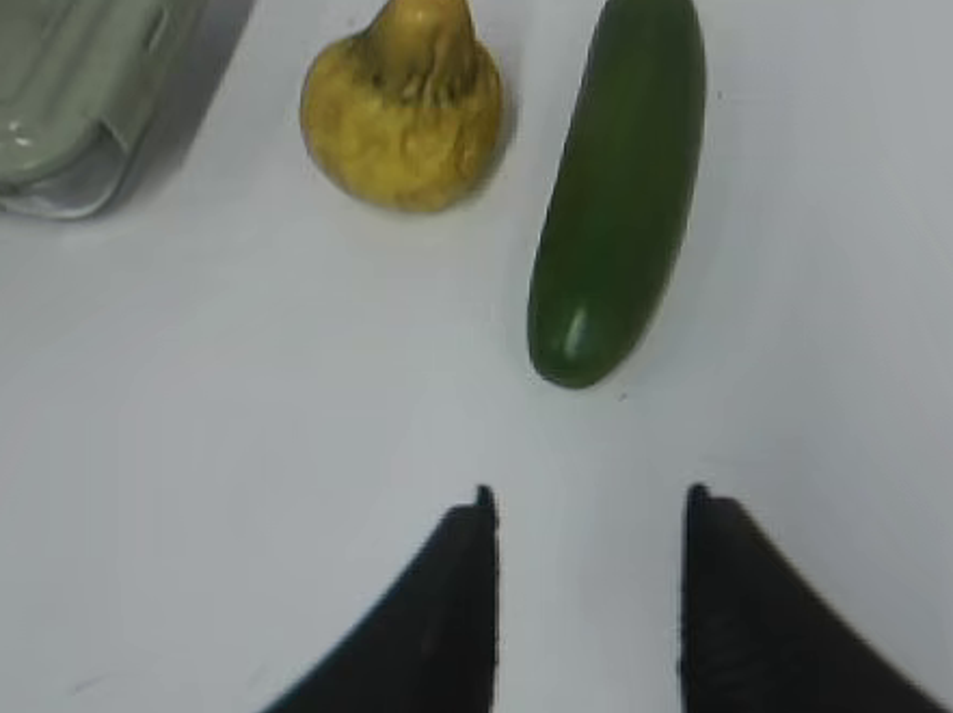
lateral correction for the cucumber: Right.
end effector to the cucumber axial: 254 millimetres.
